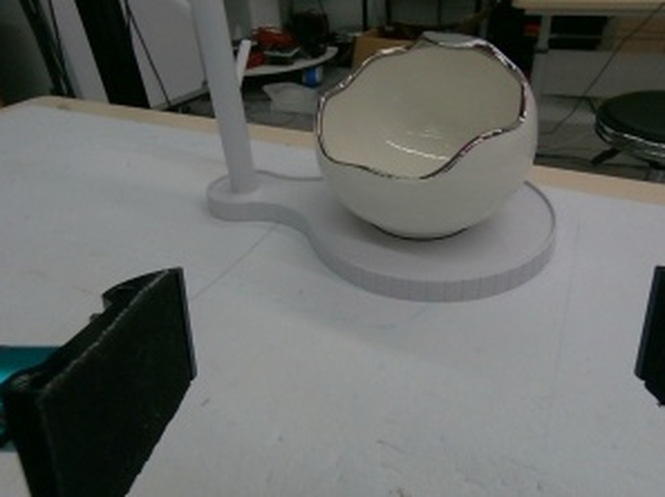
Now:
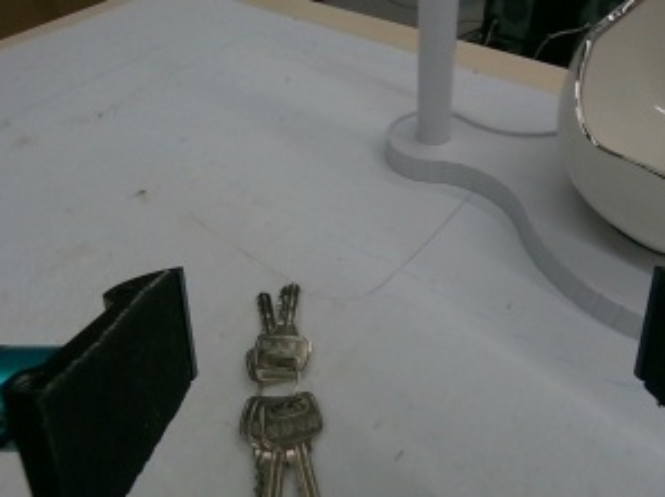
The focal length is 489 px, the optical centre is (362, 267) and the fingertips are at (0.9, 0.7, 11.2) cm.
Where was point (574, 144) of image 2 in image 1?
[324, 166]
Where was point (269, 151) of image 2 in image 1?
[108, 216]
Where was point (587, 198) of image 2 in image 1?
[351, 208]
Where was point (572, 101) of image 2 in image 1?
[315, 137]
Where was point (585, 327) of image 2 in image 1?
[357, 296]
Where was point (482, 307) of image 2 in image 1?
[280, 296]
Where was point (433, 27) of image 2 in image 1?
[225, 111]
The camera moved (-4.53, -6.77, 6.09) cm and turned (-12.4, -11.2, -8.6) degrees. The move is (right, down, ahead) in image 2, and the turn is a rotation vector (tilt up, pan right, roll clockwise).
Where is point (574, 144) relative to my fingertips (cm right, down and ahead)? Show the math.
In image 1: (324, 166)
Lens distortion: small
With the camera's turn undone = (324, 166) rotated by (12.4, 11.2, 8.6) degrees = (446, 50)
Disparity in x = 446 − 574 = -128 px
Pixels from centre = 446 − 362 = 84 px
Depth = (focal length × move right − pixels from centre × move ahead) ÷ disparity = (489 × (-4.53) − 84 × 6.09) ÷ (-128) = (-2215.17 − 511.56) ÷ (-128) = -2726.73 ÷ (-128) = 21.3 cm
Right of the camera = (x − centre x) × depth ÷ focal length = (574 − 362) × 21.3 ÷ 489 = 9.2 cm
Down from the camera = (y − centre y) × depth ÷ focal length = (144 − 267) × 21.3 ÷ 489 = -5.4 cm
From the fingertips = (right, down, depth) − fingertips = (9.2, -5.4, 21.3) − (0.9, 0.7, 11.2) = (8.3, -6.1, 10.1) cm
Between the fingers? no
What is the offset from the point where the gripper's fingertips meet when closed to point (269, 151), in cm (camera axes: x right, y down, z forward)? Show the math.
In image 1: (108, 216)
Lens distortion: small
With the camera's turn undone = (108, 216) rotated by (12.4, 11.2, 8.6) degrees = (227, 83)
Disparity in y = 83 − 151 = -68 px
Pixels from centre = 83 − 267 = -184 px
Depth = (focal length × move down − pixels from centre × move ahead) ÷ disparity = (489 × (-6.77) − (-184) × 6.09) ÷ (-68) = (-3310.53 − (-1120.56)) ÷ (-68) = -2189.97 ÷ (-68) = 32.2 cm
Right of the camera = (x − centre x) × depth ÷ focal length = (269 − 362) × 32.2 ÷ 489 = -6.1 cm
Down from the camera = (y − centre y) × depth ÷ focal length = (151 − 267) × 32.2 ÷ 489 = -7.6 cm
From the fingertips = (right, down, depth) − fingertips = (-6.1, -7.6, 32.2) − (0.9, 0.7, 11.2) = (-7.0, -8.3, 21.0) cm
Between the fingers? no
